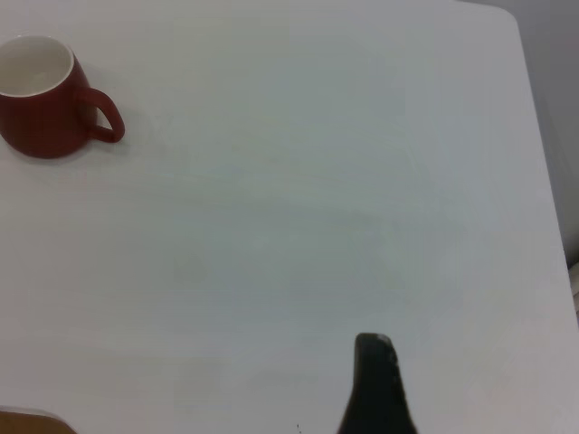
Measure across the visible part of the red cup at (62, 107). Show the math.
True size ≈ 10.6 cm
Edges: (62, 43), (62, 155)
Size in pixels = 155 - 43 = 112 px
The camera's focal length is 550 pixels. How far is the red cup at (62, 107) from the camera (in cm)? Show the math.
Distance from the camera = focal length × true size / size in pixels = 550 × 10.6 / 112 = 52.1 cm
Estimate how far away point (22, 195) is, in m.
0.531
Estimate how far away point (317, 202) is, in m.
0.554
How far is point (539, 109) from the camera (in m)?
0.785
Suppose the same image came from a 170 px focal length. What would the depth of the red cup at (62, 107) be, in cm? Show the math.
Distance from the camera = focal length × true size / size in pixels = 170 × 10.6 / 112 = 16.1 cm
